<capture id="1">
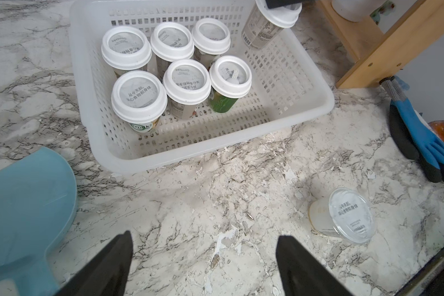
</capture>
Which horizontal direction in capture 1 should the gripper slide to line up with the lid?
left

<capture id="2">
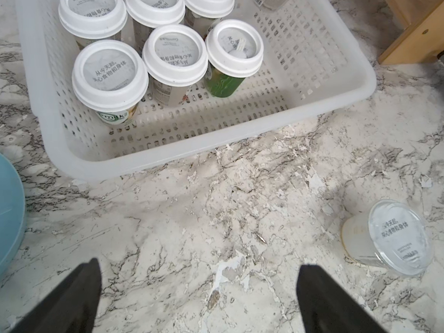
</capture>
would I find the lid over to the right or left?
left

